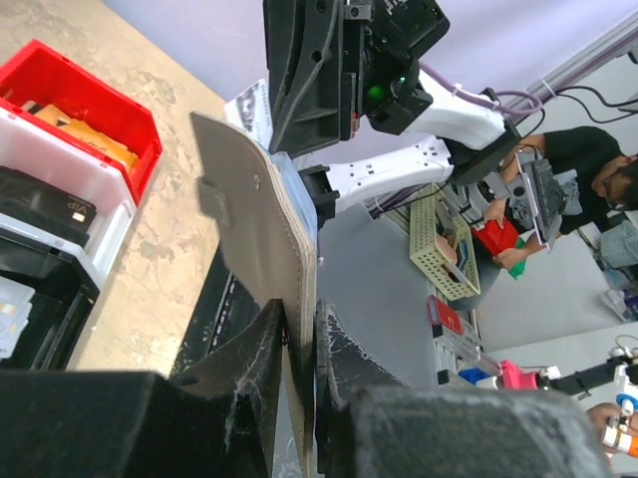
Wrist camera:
Q: Is a red bin visible?
A: yes
Q: Between the black bin at (40, 289) and point (470, 346), what's the distance (inches)?
A: 34.6
Q: How far away from the viewer does point (531, 314) sit (inches)?
A: 106.5
Q: Any white bin in view?
A: yes
